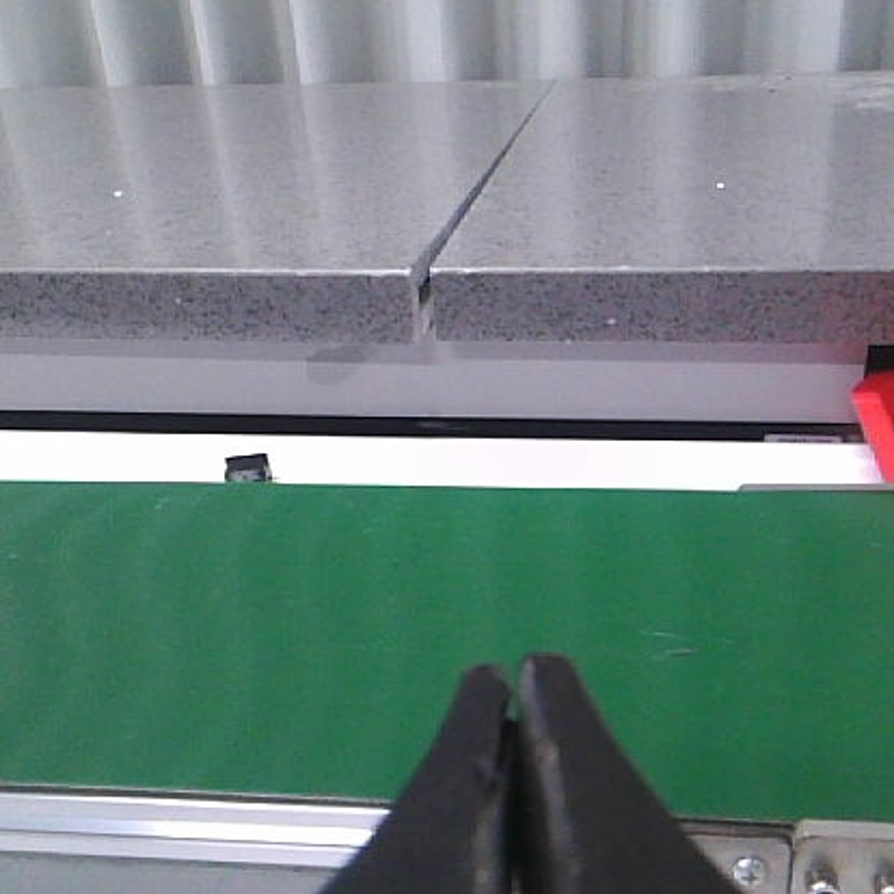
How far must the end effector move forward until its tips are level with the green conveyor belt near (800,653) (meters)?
0.158 meters.
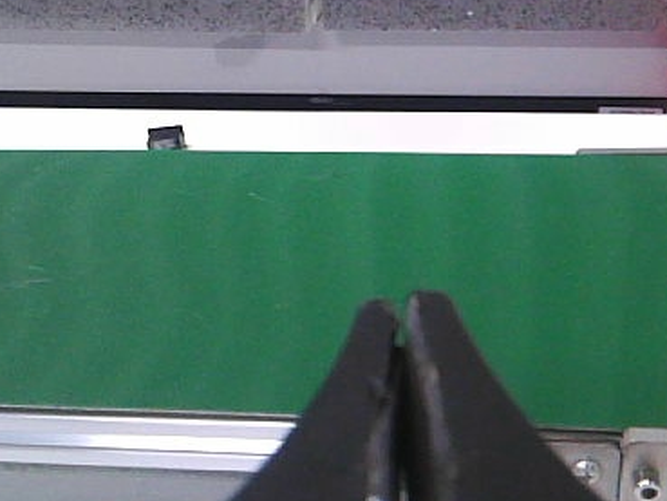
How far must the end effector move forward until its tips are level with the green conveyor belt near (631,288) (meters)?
0.160 meters.
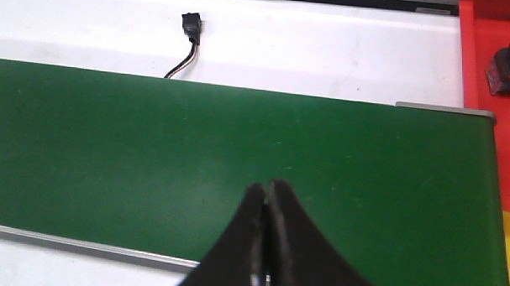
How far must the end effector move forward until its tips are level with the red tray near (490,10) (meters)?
0.365 meters.
